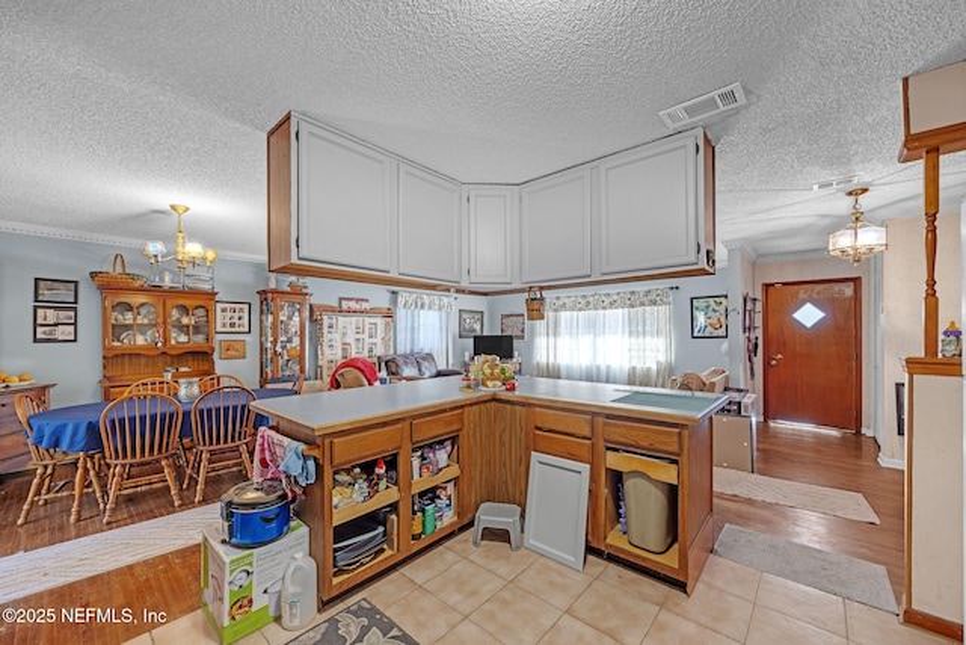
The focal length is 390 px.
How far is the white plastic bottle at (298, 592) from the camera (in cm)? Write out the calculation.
Edge pixels: (300, 552), (298, 630)
Actual size ≈ 34.0 cm
Apparent size = √((300 - 298)² + (630 - 552)²) = 78 px
Distance = focal length × actual size / apparent size = 390 × 34.0 / 78 = 170.0 cm
